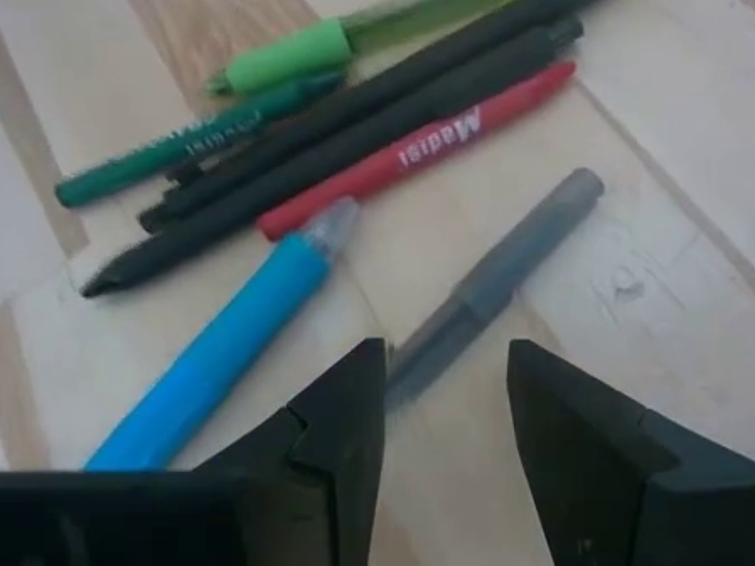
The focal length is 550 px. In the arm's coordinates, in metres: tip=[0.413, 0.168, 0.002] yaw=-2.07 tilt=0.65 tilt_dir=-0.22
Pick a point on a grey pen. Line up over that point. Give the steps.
Grey pen: at (496, 285)
Spot straight below the gripper: (459, 363)
Gap right in the picture ≈ 0.010 m
Gap up in the picture ≈ 0.018 m
Picture right, in the arm's axes = (cos(yaw), sin(yaw)) = (cos(-2.07), sin(-2.07)) = (-0.479, -0.878)
Picture up, in the arm's axes = (-sin(yaw), cos(yaw)) = (0.878, -0.479)
Move = gap right × picture right + gap up × picture up = 0.010 × (-0.479, -0.878) + 0.018 × (0.878, -0.479) = (0.011, -0.017) m
Target = tip + move = (0.413, 0.168) + (0.011, -0.017) = (0.424, 0.151) m
Length of the move = √(0.011² + (-0.017)²) = 0.02025 m
Lined up before moving (within 0.02 m)? 0.02025 ≥ 0.02, so no
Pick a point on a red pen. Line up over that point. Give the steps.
Red pen: at (420, 150)
Spot straight below the gripper: (459, 363)
Gap right in the picture ≈ -0.007 m
Gap up in the picture ≈ 0.052 m
Picture right, in the arm's axes = (cos(yaw), sin(yaw)) = (cos(-2.07), sin(-2.07)) = (-0.479, -0.878)
Picture up, in the arm's axes = (-sin(yaw), cos(yaw)) = (0.878, -0.479)
Move = gap right × picture right + gap up × picture up = -0.007 × (-0.479, -0.878) + 0.052 × (0.878, -0.479) = (0.049, -0.019) m
Target = tip + move = (0.413, 0.168) + (0.049, -0.019) = (0.462, 0.149) m
Length of the move = √(0.049² + (-0.019)²) = 0.053 m
Lined up before moving (within 0.02 m)? 0.053 ≥ 0.02, so no
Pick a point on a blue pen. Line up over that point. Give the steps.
Blue pen: at (219, 369)
Spot straight below the gripper: (459, 363)
Gap right in the picture ≈ -0.054 m
Gap up in the picture ≈ -0.001 m
Picture right, in the arm's axes = (cos(yaw), sin(yaw)) = (cos(-2.07), sin(-2.07)) = (-0.479, -0.878)
Picture up, in the arm's axes = (-sin(yaw), cos(yaw)) = (0.878, -0.479)
Move = gap right × picture right + gap up × picture up = -0.054 × (-0.479, -0.878) + (-0.001) × (0.878, -0.479) = (0.025, 0.048) m
Target = tip + move = (0.413, 0.168) + (0.025, 0.048) = (0.438, 0.216) m
Length of the move = √(0.025² + 0.048²) = 0.054 m
Lined up before moving (within 0.02 m)? 0.054 ≥ 0.02, so no
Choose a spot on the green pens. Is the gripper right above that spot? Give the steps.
Green pens: at (359, 36)
Spot straight below the gripper: (459, 363)
Gap right in the picture ≈ -0.024 m
Gap up in the picture ≈ 0.090 m
Picture right, in the arm's axes = (cos(yaw), sin(yaw)) = (cos(-2.07), sin(-2.07)) = (-0.479, -0.878)
Picture up, in the arm's axes = (-sin(yaw), cos(yaw)) = (0.878, -0.479)
Move = gap right × picture right + gap up × picture up = -0.024 × (-0.479, -0.878) + 0.090 × (0.878, -0.479) = (0.091, -0.022) m
Target = tip + move = (0.413, 0.168) + (0.091, -0.022) = (0.504, 0.146) m
Length of the move = √(0.091² + (-0.022)²) = 0.094 m
Lined up (within 0.02 m)? 0.094 ≥ 0.02, so no
